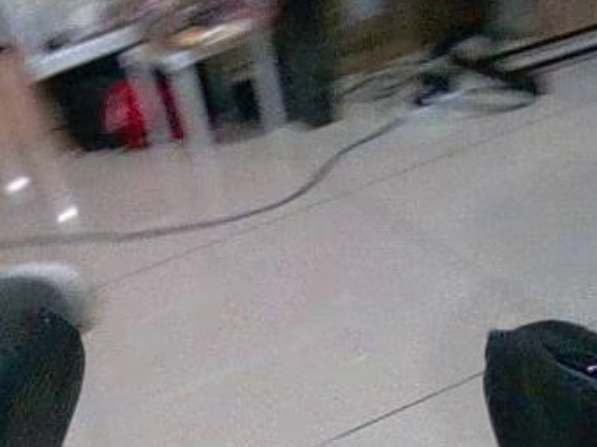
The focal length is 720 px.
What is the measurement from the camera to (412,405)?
2.696ft

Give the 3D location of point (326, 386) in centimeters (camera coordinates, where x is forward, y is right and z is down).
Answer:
(87.4, 3.5, 20.1)

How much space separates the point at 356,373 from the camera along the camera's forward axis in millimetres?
883

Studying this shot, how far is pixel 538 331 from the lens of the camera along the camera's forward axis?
0.090 metres

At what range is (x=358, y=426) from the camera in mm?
807

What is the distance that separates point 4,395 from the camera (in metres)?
0.068

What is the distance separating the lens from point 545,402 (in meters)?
0.084

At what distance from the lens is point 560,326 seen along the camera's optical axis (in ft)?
0.296

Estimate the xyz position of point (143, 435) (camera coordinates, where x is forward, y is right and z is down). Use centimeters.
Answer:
(85.6, -19.1, 26.3)

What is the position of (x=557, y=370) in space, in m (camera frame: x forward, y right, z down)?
(0.082, 0.029, 0.017)

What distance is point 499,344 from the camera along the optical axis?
0.319ft

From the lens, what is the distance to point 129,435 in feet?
2.825
